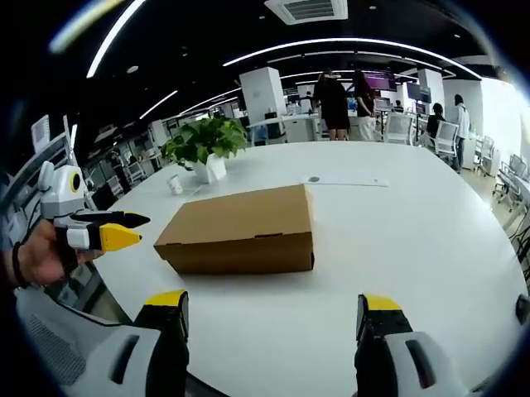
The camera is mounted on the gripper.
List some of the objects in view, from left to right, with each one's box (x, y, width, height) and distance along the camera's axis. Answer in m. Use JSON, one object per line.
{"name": "white office chair", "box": [127, 162, 19, 22], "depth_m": 4.022}
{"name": "brown cardboard box", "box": [154, 184, 159, 90], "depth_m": 0.251}
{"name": "green potted plant", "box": [161, 118, 86, 65], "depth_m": 0.630}
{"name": "white cup", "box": [167, 175, 16, 20], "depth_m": 0.712}
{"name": "computer monitor", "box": [374, 98, 19, 14], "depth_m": 2.322}
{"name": "white office chair", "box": [383, 112, 31, 34], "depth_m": 1.717}

